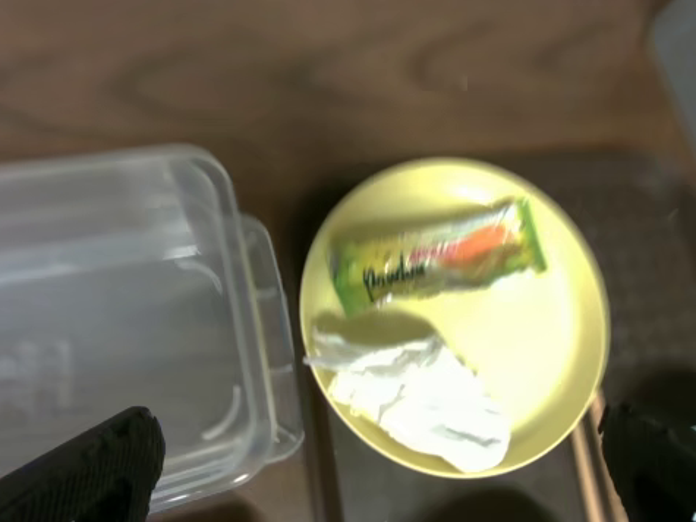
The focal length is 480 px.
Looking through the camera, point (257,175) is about 30.8 cm away.
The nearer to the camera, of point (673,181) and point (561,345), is point (561,345).
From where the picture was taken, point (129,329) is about 27.1 cm away.
